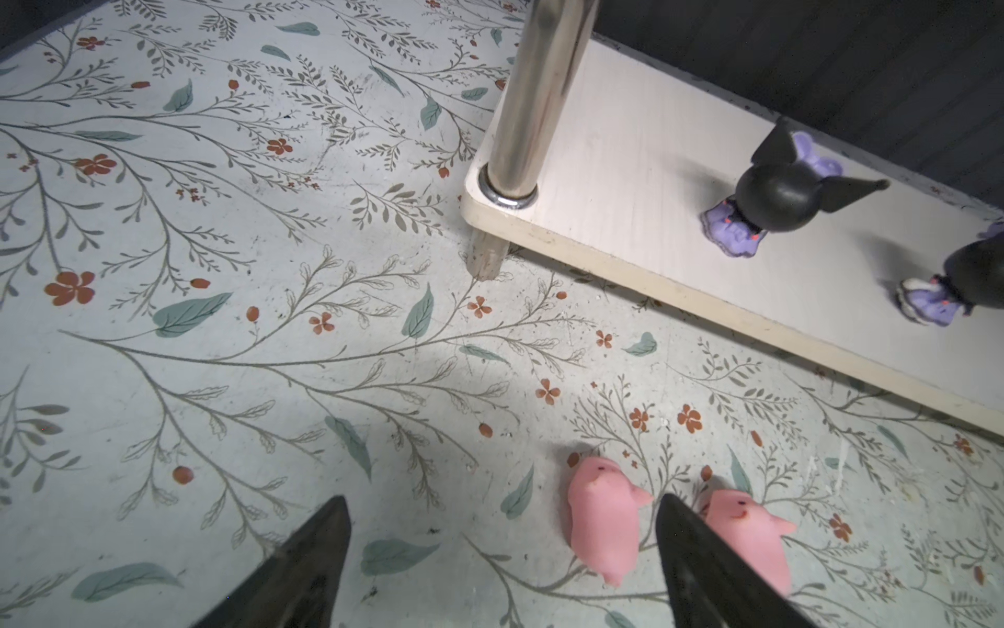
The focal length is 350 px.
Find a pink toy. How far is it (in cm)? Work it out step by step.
Position in the image: (604, 498)
Opposite edges: (572, 513), (638, 530)
Span in pixels = √((638 − 572)² + (530 − 513)²) = 68 px
Real span ≈ 3.0 cm
Depth = focal length × real span / span in pixels = 350 × 3.0 / 68 = 15.4 cm
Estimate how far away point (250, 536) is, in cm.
14.2
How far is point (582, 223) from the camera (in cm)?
17.7
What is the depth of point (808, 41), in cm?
42.8
